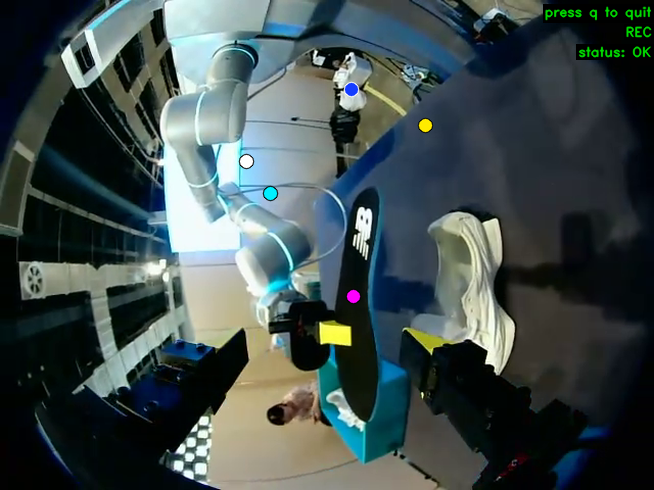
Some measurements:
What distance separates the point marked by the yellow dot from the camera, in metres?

Close to 0.39 metres.

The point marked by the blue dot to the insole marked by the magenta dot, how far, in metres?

2.41 metres

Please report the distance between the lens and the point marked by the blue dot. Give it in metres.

Approximately 1.84 metres.

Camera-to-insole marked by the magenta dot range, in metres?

It's 0.22 metres away.

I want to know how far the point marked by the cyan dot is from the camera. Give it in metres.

I'd estimate 2.17 metres.

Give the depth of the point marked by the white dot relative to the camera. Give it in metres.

Approximately 2.06 metres.

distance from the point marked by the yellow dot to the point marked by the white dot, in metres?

About 2.08 metres, straight-line.

